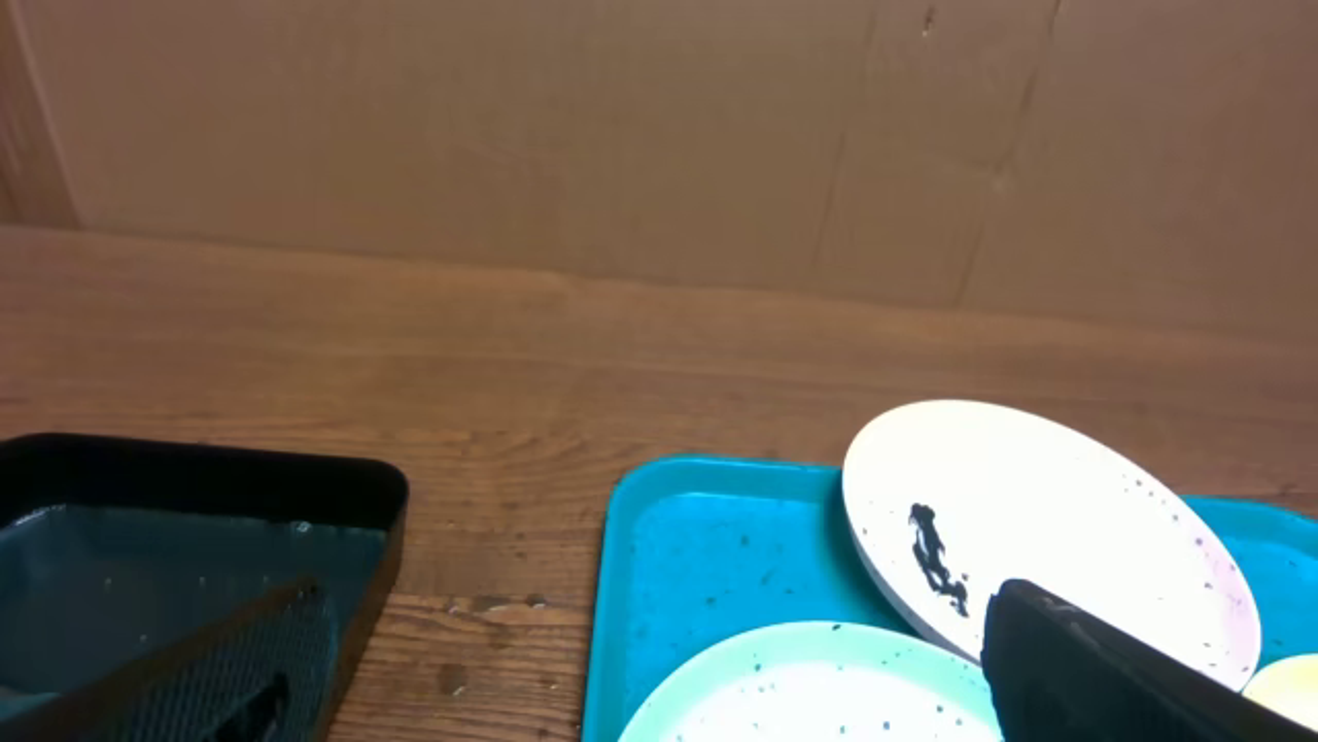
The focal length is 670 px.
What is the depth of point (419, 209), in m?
0.584
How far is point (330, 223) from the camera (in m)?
0.589
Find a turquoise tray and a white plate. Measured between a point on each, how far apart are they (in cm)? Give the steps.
Turquoise tray: pixel (730, 559), depth ≈ 32.4 cm
White plate: pixel (985, 493), depth ≈ 36.4 cm
Difference across the image ≈ 14.6 cm
Depth difference = 36.4 − 32.4 = 4.0 cm
Distance = √(difference across the image² + depth difference²) = √(14.6² + 4.0²) = 15.1 cm
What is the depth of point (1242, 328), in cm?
66.3
